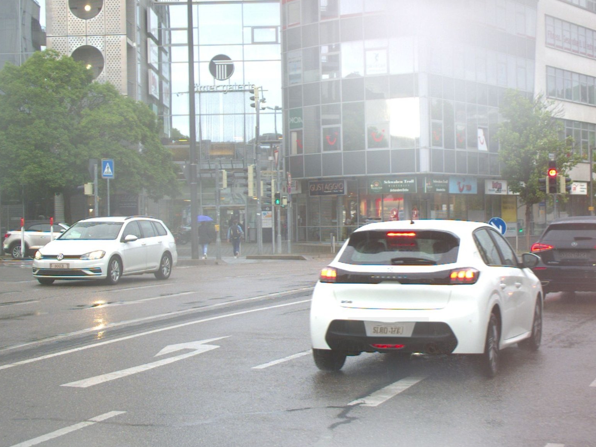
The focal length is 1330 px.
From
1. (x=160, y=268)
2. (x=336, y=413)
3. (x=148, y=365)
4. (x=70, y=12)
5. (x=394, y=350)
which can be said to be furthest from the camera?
(x=70, y=12)

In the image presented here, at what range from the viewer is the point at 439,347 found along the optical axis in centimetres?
1153

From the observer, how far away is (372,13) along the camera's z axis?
253 ft

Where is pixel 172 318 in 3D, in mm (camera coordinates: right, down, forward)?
(-1814, 1354, 19078)

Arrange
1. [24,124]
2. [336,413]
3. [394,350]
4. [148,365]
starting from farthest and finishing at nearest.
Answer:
[24,124]
[148,365]
[394,350]
[336,413]

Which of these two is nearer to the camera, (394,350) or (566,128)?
(394,350)

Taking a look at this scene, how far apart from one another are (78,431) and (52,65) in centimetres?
6285

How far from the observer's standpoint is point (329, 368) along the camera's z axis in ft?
39.8

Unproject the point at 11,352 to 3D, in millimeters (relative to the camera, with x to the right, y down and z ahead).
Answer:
(-3137, 1404, 14441)

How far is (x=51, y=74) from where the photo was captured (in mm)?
69581

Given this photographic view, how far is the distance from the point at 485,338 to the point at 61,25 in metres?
67.7

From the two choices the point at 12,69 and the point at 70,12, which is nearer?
the point at 12,69

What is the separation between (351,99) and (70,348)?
63590 mm

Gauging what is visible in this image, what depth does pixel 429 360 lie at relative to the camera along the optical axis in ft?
37.8

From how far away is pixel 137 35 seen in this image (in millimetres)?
76375

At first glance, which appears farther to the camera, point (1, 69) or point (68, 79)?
point (1, 69)

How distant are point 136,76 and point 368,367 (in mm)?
66095

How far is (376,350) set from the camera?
11596 millimetres

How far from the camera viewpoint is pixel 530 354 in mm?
14157

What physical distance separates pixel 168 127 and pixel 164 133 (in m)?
2.07

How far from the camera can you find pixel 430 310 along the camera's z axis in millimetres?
11572

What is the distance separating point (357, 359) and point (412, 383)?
0.56 meters

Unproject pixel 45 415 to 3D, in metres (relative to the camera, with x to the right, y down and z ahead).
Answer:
(-1.89, 1.43, 9.86)
